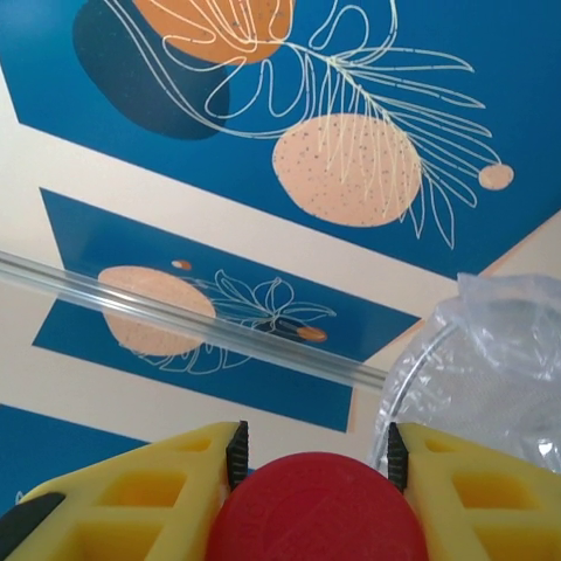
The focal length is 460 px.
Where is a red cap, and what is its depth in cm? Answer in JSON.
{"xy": [314, 505], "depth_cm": 7.0}
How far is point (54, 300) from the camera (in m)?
0.870
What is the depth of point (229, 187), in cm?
57.6
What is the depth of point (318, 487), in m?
0.072
